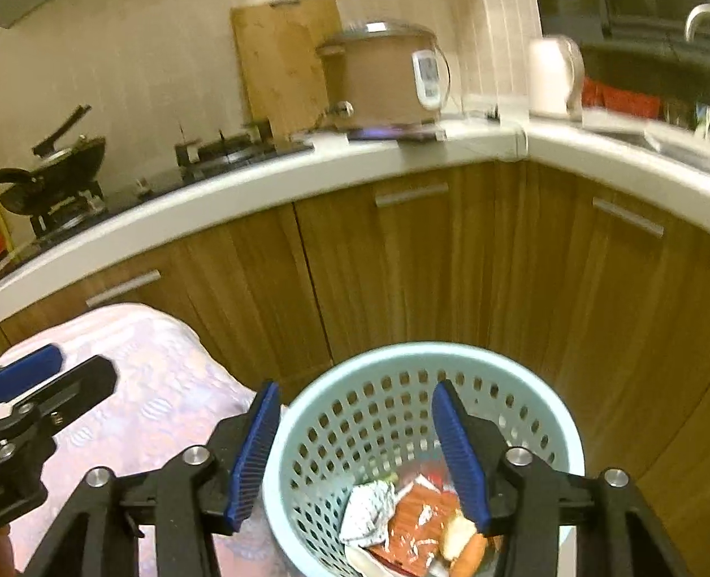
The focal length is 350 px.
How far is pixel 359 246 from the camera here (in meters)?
0.591

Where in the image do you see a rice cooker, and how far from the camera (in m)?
[382, 79], 0.610 m

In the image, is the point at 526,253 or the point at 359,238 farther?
the point at 526,253

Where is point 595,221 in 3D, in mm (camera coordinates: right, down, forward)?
(409, -121, 485)

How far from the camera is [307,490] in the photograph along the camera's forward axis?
299 mm

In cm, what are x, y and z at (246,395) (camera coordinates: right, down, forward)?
(-10.2, 9.9, 30.3)

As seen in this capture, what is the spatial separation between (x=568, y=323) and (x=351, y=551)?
585 millimetres

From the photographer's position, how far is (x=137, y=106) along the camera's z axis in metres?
0.766

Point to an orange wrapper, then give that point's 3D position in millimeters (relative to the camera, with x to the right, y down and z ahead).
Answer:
[413,520], at (66, 262, 328)

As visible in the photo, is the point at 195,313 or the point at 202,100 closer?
the point at 195,313

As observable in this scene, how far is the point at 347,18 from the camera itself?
2.797ft

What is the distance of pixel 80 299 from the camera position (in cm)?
43.3

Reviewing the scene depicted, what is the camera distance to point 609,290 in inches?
19.38

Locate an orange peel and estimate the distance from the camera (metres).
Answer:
(469, 552), 0.265 metres

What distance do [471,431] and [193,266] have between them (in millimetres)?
500

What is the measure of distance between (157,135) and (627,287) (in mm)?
1185

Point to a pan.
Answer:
[55, 163]

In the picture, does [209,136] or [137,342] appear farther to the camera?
[209,136]

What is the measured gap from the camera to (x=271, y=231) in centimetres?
52.2

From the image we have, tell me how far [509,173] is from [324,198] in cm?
38.0

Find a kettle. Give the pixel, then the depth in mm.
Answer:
[553, 76], 661 mm

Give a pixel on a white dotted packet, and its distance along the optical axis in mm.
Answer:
(369, 509), 351 mm

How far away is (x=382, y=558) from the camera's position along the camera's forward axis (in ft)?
0.980
